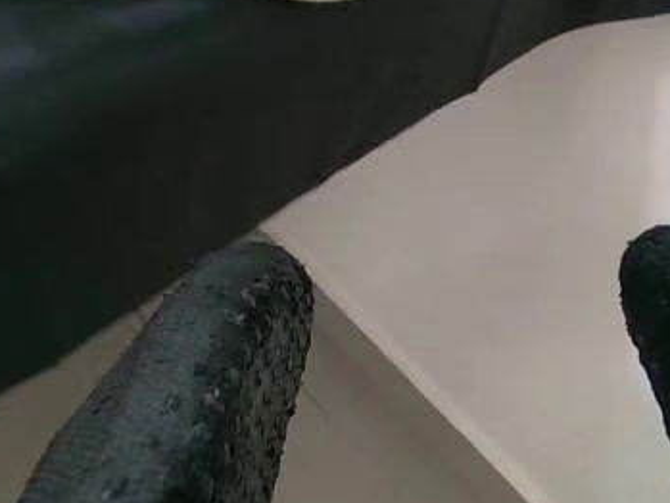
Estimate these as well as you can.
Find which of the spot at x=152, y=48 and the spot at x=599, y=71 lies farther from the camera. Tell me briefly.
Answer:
The spot at x=599, y=71 is further away.
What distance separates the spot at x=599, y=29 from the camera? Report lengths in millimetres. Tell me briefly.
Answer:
Depth: 513 millimeters.
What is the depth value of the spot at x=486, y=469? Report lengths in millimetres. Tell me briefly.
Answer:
About 846 millimeters.
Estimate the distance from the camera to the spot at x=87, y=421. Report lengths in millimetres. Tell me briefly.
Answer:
I'd say 67 millimeters.
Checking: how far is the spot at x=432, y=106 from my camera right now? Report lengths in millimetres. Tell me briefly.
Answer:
It's about 413 millimeters away.
